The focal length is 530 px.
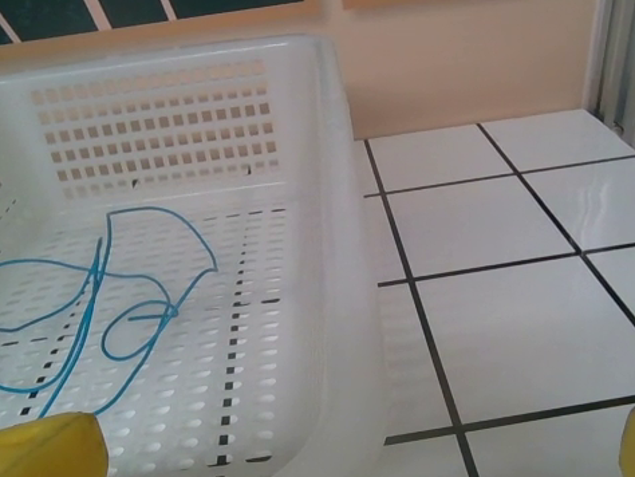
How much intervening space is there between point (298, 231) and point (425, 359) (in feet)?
0.438

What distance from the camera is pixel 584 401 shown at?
0.709 ft

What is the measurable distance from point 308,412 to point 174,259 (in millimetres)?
158

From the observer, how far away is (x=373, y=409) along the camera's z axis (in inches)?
4.25

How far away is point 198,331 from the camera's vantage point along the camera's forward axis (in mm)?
285

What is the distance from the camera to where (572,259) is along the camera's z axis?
0.961ft

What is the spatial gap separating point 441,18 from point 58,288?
14.27 inches

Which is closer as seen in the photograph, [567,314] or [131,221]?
[567,314]

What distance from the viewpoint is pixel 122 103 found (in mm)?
364

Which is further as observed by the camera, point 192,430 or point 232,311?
point 232,311

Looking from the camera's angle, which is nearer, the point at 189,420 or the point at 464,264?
the point at 189,420

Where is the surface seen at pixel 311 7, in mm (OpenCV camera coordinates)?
(-4, -191, 438)

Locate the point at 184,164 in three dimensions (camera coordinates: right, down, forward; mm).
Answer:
(-94, -53, 382)

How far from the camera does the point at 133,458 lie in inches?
8.90

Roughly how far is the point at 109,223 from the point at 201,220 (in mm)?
70

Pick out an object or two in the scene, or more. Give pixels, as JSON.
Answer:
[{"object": "blue cable", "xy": [71, 319]}, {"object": "white basket", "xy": [324, 319]}]

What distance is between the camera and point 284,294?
0.298 metres

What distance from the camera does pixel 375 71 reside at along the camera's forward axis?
469 mm
